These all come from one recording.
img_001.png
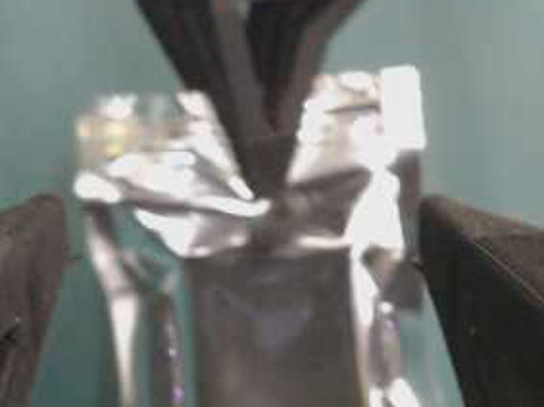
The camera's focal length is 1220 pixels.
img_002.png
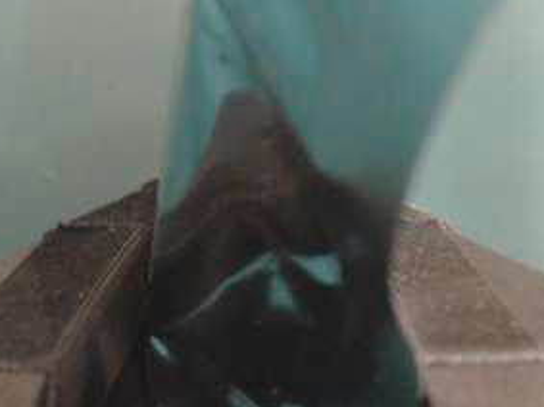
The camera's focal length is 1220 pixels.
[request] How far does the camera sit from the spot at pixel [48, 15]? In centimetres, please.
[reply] Approximately 20.5 centimeters.
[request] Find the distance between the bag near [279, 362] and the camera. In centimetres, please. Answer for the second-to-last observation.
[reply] About 39.0 centimeters.
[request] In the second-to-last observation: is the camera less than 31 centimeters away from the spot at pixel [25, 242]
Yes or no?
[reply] yes
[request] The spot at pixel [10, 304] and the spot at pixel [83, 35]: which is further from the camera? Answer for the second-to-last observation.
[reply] It would be the spot at pixel [83, 35].
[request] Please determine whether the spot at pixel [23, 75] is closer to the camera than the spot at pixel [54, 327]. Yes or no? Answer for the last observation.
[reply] no
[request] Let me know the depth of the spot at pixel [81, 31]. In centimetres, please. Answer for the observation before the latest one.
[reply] 53.7 centimeters or so.
